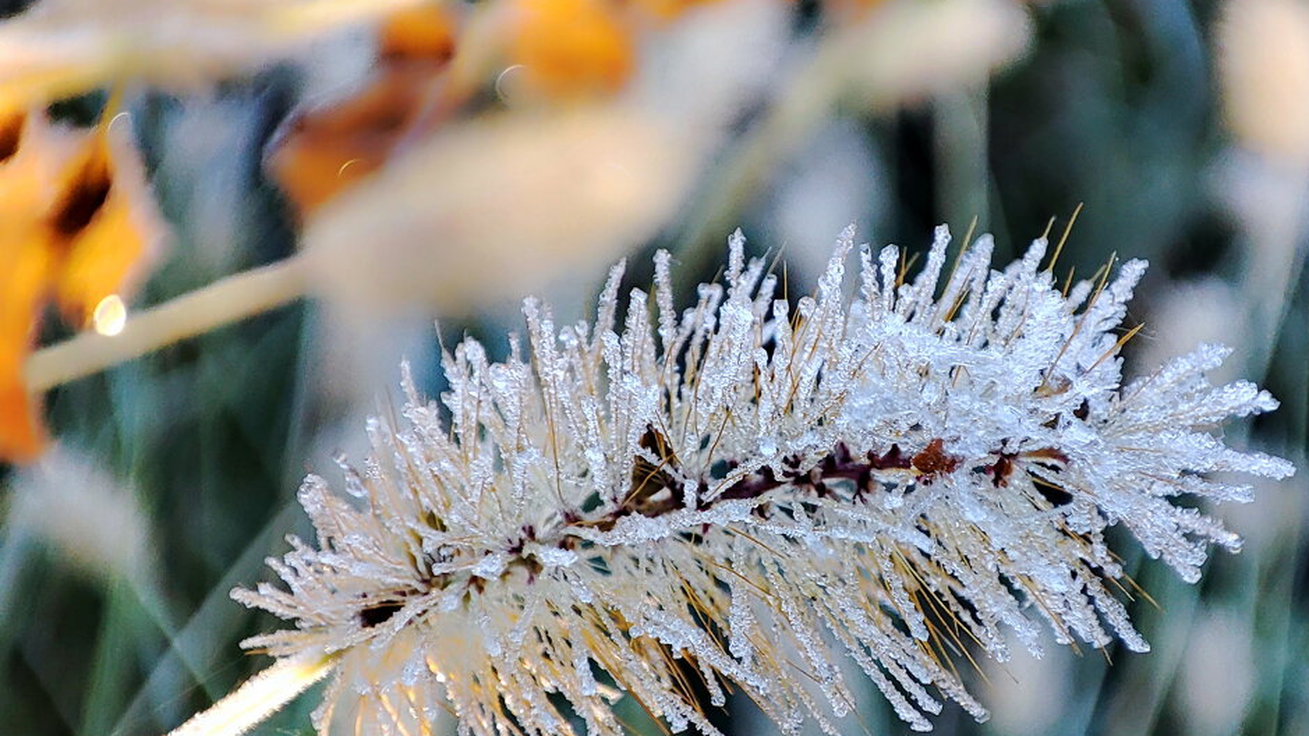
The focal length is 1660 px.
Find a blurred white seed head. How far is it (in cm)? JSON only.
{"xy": [501, 208], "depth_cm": 18.8}
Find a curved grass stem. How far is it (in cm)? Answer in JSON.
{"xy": [169, 324], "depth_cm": 19.3}
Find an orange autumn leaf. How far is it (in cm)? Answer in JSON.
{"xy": [102, 225], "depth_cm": 15.8}
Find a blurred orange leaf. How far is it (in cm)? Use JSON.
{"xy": [368, 112], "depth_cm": 18.6}
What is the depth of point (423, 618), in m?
0.146
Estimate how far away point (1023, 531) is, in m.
0.140
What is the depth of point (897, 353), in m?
0.136
